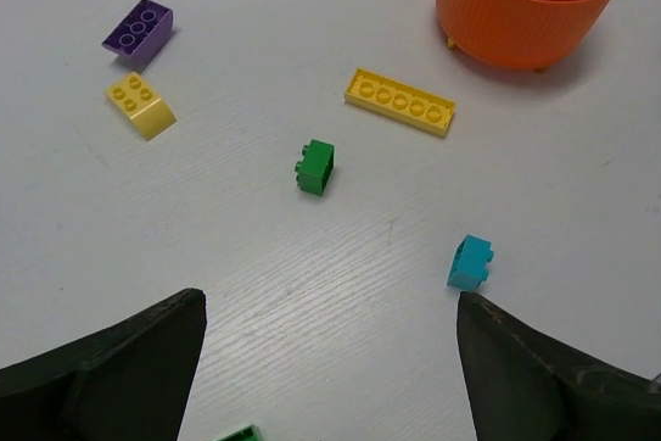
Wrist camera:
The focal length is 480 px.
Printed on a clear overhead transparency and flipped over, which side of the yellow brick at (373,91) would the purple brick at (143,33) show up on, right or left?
Right
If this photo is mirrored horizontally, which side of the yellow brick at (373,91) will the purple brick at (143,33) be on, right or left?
Right
